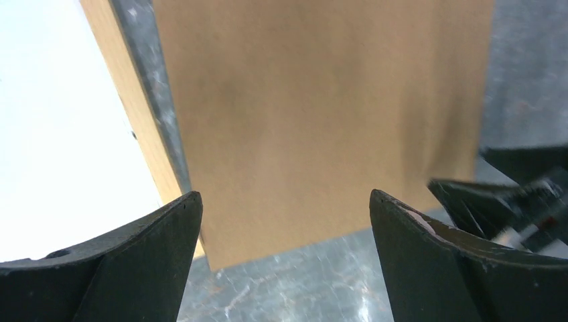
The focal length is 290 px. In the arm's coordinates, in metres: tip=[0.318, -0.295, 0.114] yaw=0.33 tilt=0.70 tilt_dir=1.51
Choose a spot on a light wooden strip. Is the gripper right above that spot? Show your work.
Light wooden strip: pixel (157, 160)
Spot straight below the gripper: (248, 156)
Gap right in the picture ≈ -0.071 m
Gap up in the picture ≈ 0.002 m
Picture right, in the arm's axes = (cos(yaw), sin(yaw)) = (cos(0.33), sin(0.33)) = (0.946, 0.324)
Picture up, in the arm's axes = (-sin(yaw), cos(yaw)) = (-0.324, 0.946)
Move = gap right · picture right + gap up · picture up = -0.071 · (0.946, 0.324) + 0.002 · (-0.324, 0.946) = (-0.068, -0.021) m
Target = tip + move = (0.318, -0.295) + (-0.068, -0.021) = (0.250, -0.316) m
Distance to move = √((-0.068)² + (-0.021)²) = 0.071 m
Lined up (within 0.02 m)? 0.071 ≥ 0.02, so no
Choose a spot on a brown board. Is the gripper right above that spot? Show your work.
Brown board: pixel (328, 88)
Spot straight below the gripper: (248, 156)
Gap right in the picture ≈ 0.072 m
Gap up in the picture ≈ 0.055 m
Picture right, in the arm's axes = (cos(yaw), sin(yaw)) = (cos(0.33), sin(0.33)) = (0.946, 0.324)
Picture up, in the arm's axes = (-sin(yaw), cos(yaw)) = (-0.324, 0.946)
Move = gap right · picture right + gap up · picture up = 0.072 · (0.946, 0.324) + 0.055 · (-0.324, 0.946) = (0.050, 0.075) m
Target = tip + move = (0.318, -0.295) + (0.050, 0.075) = (0.368, -0.220) m
Distance to move = √(0.050² + 0.075²) = 0.090 m
Lined up (within 0.02 m)? 0.090 ≥ 0.02, so no
